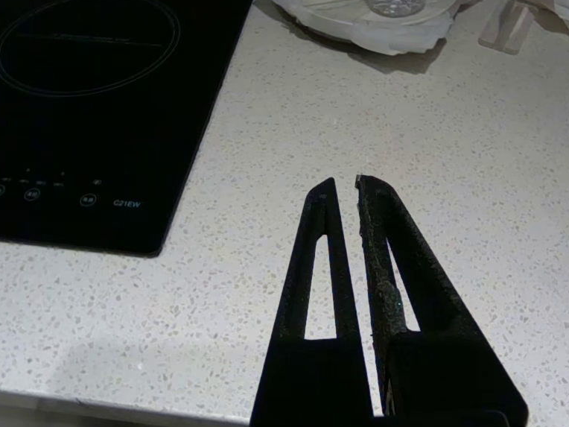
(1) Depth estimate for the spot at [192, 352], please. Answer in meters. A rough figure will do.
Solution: 0.31
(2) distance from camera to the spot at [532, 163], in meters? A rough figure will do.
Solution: 0.39
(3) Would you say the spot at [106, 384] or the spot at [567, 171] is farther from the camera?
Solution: spot at [567, 171]
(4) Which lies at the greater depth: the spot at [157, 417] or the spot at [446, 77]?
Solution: spot at [446, 77]
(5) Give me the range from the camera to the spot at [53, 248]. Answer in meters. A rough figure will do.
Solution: 0.36
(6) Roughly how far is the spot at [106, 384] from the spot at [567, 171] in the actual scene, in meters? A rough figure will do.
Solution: 0.39
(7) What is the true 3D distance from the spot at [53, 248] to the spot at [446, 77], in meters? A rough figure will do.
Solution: 0.38
